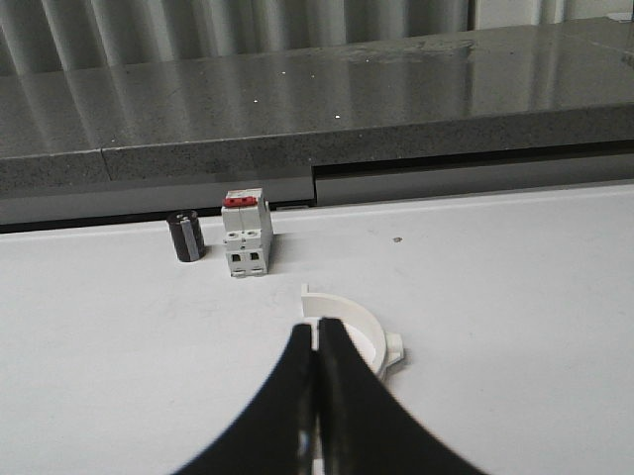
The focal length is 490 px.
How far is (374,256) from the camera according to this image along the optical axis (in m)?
0.474

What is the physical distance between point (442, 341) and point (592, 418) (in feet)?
0.340

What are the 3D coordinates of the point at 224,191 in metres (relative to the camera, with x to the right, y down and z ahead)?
(-0.106, -0.041, 0.579)

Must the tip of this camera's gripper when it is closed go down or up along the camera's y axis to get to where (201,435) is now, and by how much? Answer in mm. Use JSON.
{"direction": "down", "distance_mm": 101}

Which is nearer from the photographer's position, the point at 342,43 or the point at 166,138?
the point at 166,138

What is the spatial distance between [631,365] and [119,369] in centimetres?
36.2

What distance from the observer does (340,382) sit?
85mm

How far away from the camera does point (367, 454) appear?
0.064 m

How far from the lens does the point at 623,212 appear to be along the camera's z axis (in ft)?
1.646

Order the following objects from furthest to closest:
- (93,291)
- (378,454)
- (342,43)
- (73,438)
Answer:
(342,43) → (93,291) → (73,438) → (378,454)

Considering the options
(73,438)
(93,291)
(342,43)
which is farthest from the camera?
(342,43)

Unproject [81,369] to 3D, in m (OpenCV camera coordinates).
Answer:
(-0.178, 0.110, 0.377)

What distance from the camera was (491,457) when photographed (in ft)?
0.914

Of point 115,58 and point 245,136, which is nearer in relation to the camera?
point 245,136

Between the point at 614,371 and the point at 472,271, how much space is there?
13.8 centimetres

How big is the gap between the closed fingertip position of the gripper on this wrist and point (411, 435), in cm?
4.9

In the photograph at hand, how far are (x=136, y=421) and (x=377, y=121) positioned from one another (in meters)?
0.383

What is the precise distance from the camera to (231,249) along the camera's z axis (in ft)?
1.480

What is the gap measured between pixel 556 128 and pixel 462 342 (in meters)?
0.294

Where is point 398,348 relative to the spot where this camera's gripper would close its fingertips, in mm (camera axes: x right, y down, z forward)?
(56, 54, 226)

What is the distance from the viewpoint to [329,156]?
549 millimetres

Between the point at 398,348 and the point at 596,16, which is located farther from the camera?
the point at 596,16

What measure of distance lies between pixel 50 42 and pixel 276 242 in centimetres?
92.3

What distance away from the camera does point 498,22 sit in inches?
41.87

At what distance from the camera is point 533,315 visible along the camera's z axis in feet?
1.245

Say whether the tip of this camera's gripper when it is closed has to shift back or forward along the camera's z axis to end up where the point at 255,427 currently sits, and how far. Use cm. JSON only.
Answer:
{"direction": "back", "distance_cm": 4.5}

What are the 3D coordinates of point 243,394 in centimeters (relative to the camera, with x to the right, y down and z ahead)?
(-4.9, 11.6, 33.9)
